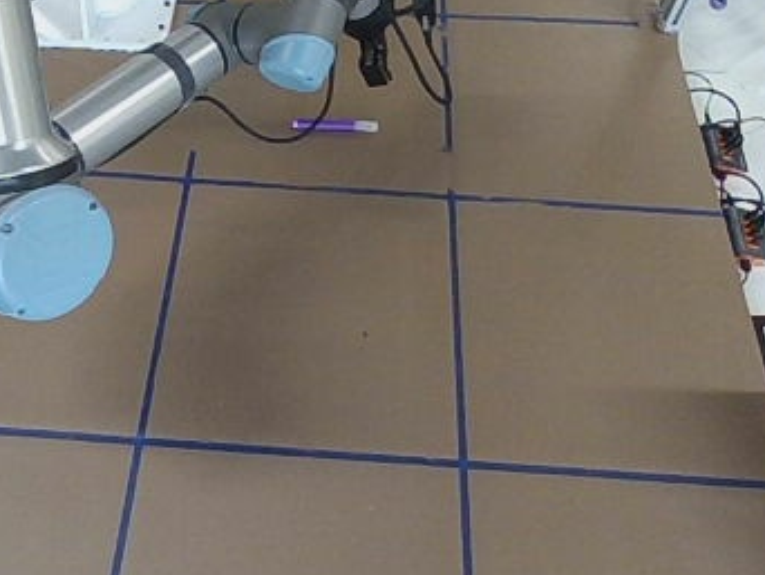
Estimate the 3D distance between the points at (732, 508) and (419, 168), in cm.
60.5
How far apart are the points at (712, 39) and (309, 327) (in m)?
1.030
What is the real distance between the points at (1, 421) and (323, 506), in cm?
41.6
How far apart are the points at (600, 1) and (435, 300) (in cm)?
71.4
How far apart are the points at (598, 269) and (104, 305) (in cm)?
69.3
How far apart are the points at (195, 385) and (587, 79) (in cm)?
82.4
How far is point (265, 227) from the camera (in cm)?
120.3
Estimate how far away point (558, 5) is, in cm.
148.4
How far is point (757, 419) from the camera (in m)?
1.038
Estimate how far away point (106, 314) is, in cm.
112.4
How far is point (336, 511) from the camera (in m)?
0.976
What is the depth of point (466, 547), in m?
0.954
